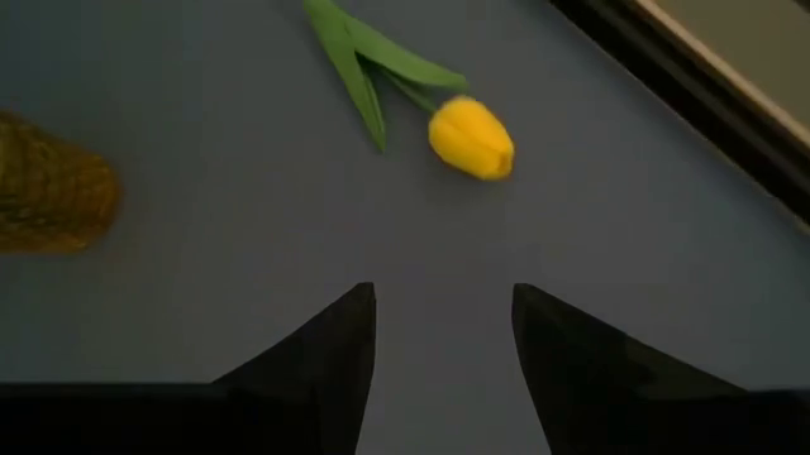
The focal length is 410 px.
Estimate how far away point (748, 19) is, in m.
0.222
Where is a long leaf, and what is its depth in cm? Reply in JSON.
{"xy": [330, 29], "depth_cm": 22.8}
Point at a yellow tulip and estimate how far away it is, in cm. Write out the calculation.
Location: (471, 143)
Endpoints: (440, 109), (506, 175)
Apparent span = √((506 − 440)² + (175 − 109)²) = 93 px
True span ≈ 4.6 cm
Depth = focal length × true span ÷ apparent span = 410 × 4.6 ÷ 93 = 20.3 cm
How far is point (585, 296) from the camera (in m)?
0.220
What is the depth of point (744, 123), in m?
0.216
